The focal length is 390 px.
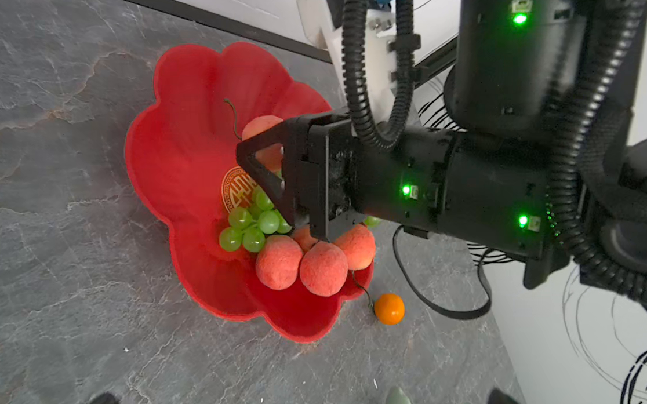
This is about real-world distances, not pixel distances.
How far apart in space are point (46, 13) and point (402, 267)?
446 mm

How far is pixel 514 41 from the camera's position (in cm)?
15.9

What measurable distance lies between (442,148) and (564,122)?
0.058 m

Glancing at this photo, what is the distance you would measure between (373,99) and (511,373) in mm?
580

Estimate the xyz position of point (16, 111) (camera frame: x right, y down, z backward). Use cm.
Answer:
(-20.8, -5.7, -25.1)

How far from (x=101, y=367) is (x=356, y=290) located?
0.209 meters

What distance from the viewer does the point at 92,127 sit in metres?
0.284

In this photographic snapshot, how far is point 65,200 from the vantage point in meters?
0.255

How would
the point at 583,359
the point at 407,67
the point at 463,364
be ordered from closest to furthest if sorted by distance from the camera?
the point at 407,67
the point at 463,364
the point at 583,359

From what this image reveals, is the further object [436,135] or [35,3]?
[35,3]

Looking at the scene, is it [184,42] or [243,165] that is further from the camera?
[184,42]

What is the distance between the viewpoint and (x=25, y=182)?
241mm

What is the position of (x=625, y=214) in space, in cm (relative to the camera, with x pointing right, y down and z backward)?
(11.4, 0.4, -15.3)

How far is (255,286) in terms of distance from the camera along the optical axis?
1.059ft

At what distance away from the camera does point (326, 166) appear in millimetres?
213

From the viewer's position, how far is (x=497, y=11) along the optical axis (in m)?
0.159

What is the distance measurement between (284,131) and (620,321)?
2.059 ft

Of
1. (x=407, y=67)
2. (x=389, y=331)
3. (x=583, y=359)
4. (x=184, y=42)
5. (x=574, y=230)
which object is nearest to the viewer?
(x=574, y=230)

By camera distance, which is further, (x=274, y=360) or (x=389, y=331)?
(x=389, y=331)

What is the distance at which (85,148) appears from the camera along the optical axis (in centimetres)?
27.5

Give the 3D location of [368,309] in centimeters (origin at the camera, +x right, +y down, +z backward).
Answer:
(4.9, 11.1, -44.1)

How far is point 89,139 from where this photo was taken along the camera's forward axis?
0.917 ft

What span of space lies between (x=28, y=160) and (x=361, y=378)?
337mm
